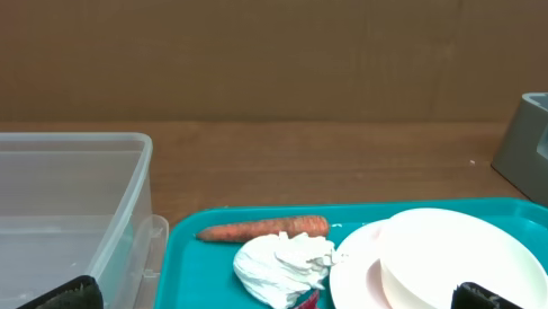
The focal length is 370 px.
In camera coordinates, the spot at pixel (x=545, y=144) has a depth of 429 millimetres.
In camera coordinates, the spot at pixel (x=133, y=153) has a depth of 323 millimetres.
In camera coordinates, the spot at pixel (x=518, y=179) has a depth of 464 millimetres.
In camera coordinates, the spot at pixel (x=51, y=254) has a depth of 331 millimetres.
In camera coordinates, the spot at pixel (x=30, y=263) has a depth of 320 millimetres.
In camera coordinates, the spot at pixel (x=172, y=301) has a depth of 285 millimetres.
